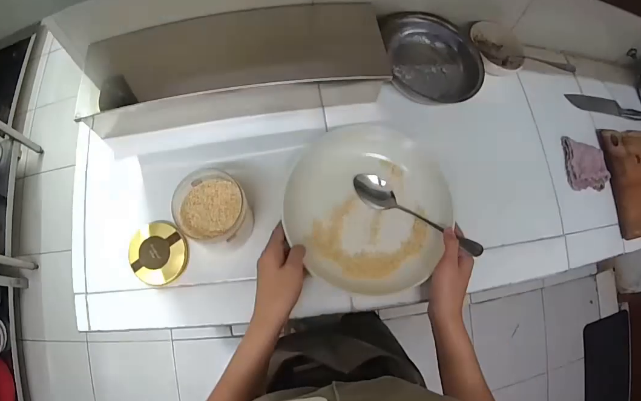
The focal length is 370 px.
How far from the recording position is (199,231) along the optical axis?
436mm

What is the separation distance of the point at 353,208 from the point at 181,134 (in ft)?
0.919

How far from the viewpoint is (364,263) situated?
0.494 m

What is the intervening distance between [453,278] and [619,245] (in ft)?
1.465

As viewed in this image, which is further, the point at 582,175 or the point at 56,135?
the point at 56,135

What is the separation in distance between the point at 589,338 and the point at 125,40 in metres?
2.047

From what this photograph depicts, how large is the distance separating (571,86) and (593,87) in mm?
81

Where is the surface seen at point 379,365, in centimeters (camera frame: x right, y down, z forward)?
(8.0, 21.5, 44.9)

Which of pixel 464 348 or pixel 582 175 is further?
pixel 582 175

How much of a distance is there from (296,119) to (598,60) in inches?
30.28

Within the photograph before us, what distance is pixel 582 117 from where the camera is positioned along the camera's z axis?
60.8 centimetres

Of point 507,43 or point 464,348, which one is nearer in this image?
point 464,348

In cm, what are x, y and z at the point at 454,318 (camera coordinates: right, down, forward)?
(16.6, 14.1, 41.7)

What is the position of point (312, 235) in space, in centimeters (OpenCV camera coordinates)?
(-1.0, 4.7, 49.8)

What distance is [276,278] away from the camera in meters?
0.409

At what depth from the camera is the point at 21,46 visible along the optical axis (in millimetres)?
1385

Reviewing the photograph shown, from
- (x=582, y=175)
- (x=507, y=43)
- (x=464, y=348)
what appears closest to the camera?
(x=464, y=348)

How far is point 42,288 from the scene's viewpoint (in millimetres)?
1278

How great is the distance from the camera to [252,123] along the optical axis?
0.546m

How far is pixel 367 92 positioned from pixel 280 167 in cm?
18.9

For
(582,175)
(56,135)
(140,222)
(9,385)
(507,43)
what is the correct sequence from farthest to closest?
(56,135) → (9,385) → (507,43) → (582,175) → (140,222)

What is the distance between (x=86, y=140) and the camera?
529 millimetres

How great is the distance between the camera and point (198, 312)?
1.558 ft
